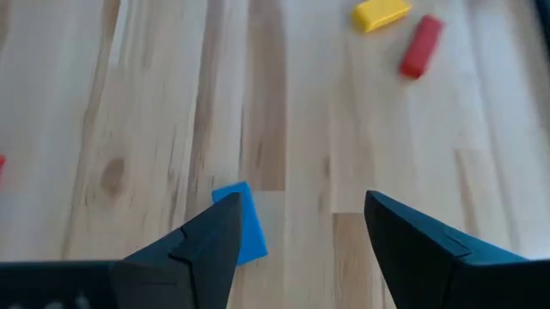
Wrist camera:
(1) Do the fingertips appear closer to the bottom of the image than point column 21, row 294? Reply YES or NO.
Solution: NO.
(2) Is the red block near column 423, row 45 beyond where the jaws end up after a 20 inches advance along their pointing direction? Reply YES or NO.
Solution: NO
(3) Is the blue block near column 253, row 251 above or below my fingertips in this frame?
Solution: The blue block near column 253, row 251 appears below the fingertips in the frame.
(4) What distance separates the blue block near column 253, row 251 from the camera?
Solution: The depth is 8.4 inches.
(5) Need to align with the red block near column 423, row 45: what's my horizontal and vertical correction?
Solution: It needs 5.8 inches to the right and 2.4 inches up.
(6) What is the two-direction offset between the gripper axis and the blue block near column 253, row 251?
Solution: Needs 1.2 inches to the left and 3.5 inches down to point at the blue block near column 253, row 251.
